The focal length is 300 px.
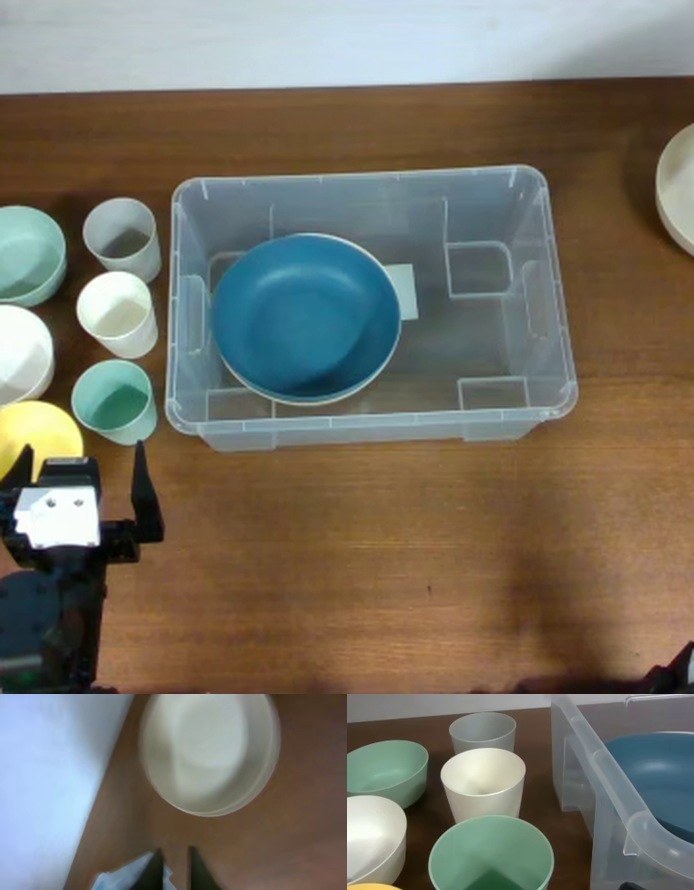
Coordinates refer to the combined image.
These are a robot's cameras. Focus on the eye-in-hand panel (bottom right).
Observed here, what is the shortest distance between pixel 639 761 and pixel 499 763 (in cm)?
17.0

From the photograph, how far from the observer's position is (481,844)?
0.22m

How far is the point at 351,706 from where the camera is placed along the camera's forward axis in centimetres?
54.9

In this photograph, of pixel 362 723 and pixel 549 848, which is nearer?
pixel 549 848

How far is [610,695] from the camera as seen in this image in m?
0.34

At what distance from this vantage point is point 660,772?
14.38 inches

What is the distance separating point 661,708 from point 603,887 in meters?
0.23

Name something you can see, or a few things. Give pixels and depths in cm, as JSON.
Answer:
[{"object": "container", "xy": [658, 841], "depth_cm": 13.1}]

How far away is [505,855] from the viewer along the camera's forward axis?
230 millimetres

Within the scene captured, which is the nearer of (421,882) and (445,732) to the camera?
(421,882)

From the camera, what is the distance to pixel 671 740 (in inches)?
14.20

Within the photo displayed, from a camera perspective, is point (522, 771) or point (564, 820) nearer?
point (522, 771)

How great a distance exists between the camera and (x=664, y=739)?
1.182 feet

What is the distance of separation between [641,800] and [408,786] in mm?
258

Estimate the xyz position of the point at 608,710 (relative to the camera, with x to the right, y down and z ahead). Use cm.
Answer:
(9.7, -9.1, 35.0)

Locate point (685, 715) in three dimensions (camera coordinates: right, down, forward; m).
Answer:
(0.187, -0.088, 0.369)

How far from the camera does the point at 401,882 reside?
10.39 inches

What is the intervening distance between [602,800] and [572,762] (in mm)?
123
